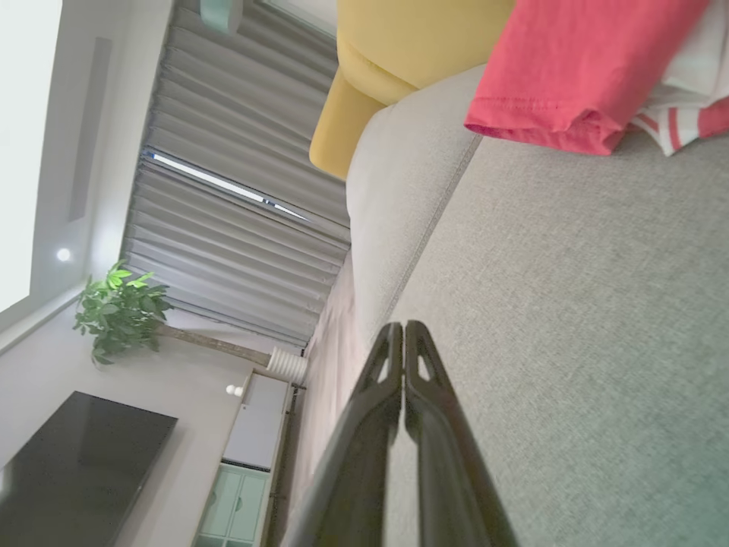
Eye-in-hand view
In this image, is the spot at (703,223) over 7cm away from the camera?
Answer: yes
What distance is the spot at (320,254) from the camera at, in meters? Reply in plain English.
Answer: In this image, the depth of the spot at (320,254) is roughly 3.915m.
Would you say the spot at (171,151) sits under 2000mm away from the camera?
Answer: no
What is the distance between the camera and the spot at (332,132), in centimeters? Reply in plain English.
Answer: Relative to the camera, the spot at (332,132) sits at a depth of 265.7cm.
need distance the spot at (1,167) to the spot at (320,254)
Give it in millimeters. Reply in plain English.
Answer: The actual distance between the spot at (1,167) and the spot at (320,254) is close to 2374mm.
